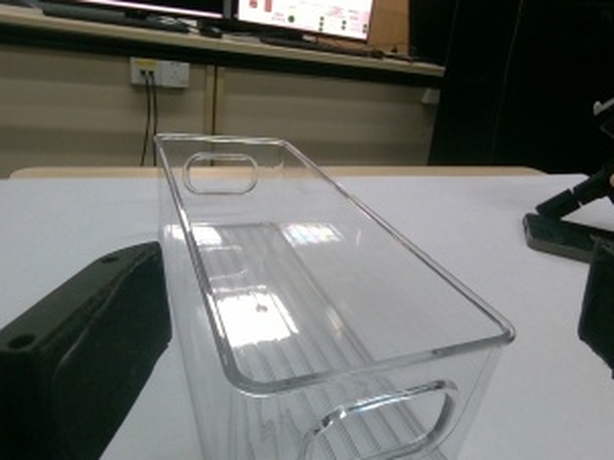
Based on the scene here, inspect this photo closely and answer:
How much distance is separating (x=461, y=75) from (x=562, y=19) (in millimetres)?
402

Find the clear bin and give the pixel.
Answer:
(307, 292)

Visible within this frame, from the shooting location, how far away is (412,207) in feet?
1.534

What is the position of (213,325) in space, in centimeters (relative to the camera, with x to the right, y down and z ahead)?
(-2.7, 2.8, 13.2)

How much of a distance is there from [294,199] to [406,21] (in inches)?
89.24

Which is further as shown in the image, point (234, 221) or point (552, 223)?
point (552, 223)

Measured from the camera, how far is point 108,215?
0.365 metres

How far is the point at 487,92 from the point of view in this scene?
1495mm

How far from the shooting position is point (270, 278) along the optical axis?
30.3cm

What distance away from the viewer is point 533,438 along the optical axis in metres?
0.202

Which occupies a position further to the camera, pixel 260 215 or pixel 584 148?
pixel 584 148

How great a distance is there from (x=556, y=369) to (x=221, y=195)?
10.36 inches

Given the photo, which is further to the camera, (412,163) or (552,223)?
(412,163)

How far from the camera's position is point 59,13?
146.6 cm

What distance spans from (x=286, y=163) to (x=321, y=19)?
1.743 m

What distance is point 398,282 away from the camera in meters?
0.210

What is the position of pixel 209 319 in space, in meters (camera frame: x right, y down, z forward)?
(-0.029, 0.027, 0.135)

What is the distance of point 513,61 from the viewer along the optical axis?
145.3 centimetres
